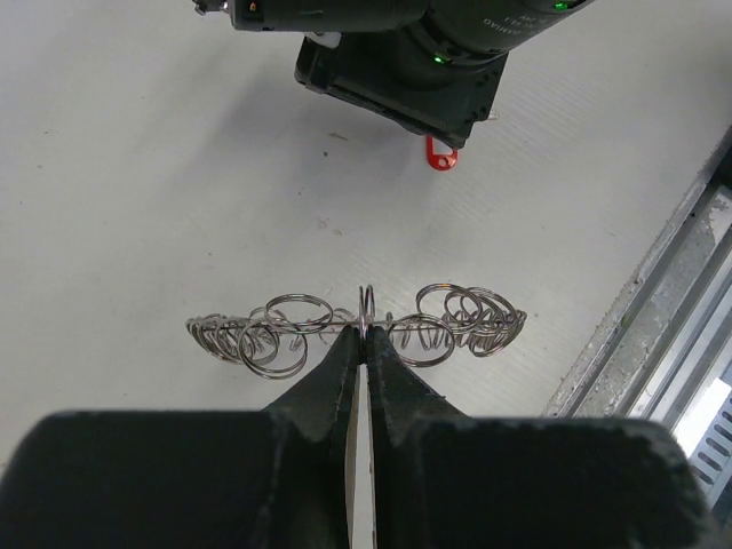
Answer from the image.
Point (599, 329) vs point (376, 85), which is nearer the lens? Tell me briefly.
Point (376, 85) sits closer.
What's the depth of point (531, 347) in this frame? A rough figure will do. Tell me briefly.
About 31 centimeters.
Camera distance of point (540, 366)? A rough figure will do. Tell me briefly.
The camera is 31 centimeters from point (540, 366).
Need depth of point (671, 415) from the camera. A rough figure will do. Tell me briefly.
Maybe 31 centimeters.
